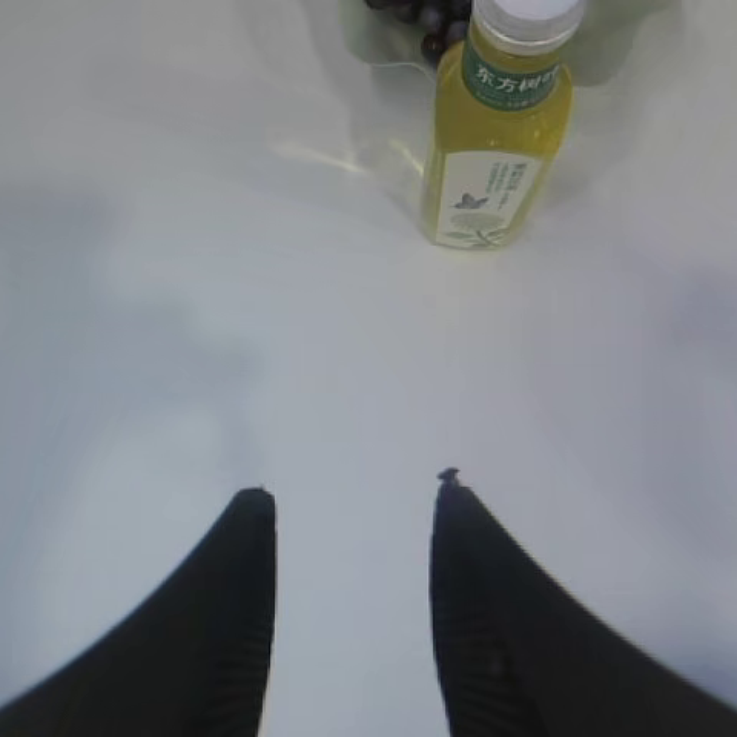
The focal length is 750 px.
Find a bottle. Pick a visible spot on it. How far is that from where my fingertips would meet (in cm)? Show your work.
Where the fingertips would meet: pixel (352, 542), depth ≈ 12.0 cm
Bottle: pixel (502, 80), depth ≈ 30.4 cm
Forward = object depth − fingertip depth = 30.4 − 12.0 = 18.4 cm
Right of the fingertips ≈ 6.4 cm
Down from the fingertips ≈ -13.7 cm
Total distance = √(forward² + right² + down²) = √(18.4² + 6.4² + (-13.7)²) = 23.8 cm
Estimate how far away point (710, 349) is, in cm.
44.1
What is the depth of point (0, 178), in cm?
49.1
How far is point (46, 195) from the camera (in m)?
0.486
